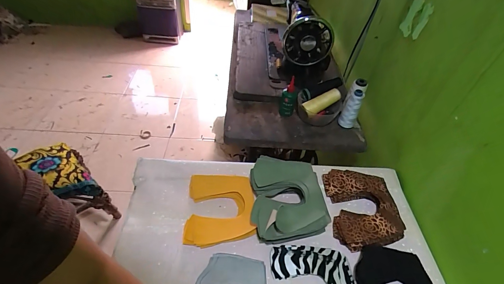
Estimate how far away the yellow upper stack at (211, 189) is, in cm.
56.3
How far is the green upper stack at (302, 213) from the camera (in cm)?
56.6
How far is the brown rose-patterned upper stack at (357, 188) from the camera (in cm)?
58.7
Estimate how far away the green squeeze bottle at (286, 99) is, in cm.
77.2
